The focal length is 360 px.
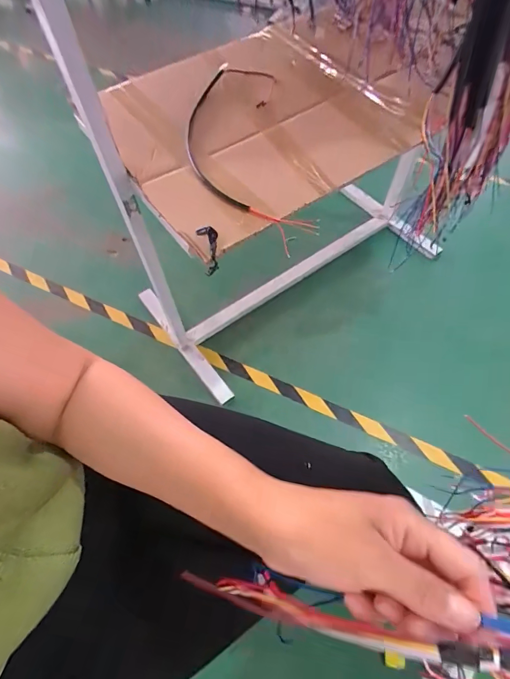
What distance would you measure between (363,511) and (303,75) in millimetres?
848

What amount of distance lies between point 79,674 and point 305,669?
65.2 centimetres

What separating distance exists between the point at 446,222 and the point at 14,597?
3.664 ft

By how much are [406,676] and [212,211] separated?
3.241 feet

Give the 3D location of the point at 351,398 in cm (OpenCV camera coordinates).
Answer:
(27.3, 16.8, 103.2)

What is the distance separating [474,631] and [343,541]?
72 mm

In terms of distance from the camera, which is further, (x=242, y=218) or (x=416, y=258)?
(x=416, y=258)

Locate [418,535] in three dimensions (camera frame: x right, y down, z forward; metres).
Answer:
(0.090, 0.108, 0.200)

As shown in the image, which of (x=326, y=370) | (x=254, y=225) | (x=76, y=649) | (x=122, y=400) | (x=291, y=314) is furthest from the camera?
(x=291, y=314)

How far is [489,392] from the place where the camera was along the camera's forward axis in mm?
876

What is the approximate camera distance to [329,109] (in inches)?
26.54

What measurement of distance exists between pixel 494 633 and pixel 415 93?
83.7cm

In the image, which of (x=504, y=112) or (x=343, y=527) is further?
(x=504, y=112)

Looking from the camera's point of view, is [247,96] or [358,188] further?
[358,188]

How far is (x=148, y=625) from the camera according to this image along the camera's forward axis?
36.9 cm

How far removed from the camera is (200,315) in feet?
4.031

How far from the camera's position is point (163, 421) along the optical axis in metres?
0.281

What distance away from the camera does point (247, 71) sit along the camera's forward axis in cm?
72.4

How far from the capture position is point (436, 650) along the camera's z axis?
17.9cm

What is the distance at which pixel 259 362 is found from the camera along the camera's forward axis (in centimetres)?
110.5

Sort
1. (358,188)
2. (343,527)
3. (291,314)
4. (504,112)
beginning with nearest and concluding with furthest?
(343,527) → (504,112) → (291,314) → (358,188)

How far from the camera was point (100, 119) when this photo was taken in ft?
1.733

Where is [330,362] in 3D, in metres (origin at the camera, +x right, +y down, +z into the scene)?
(0.224, 0.067, 1.079)
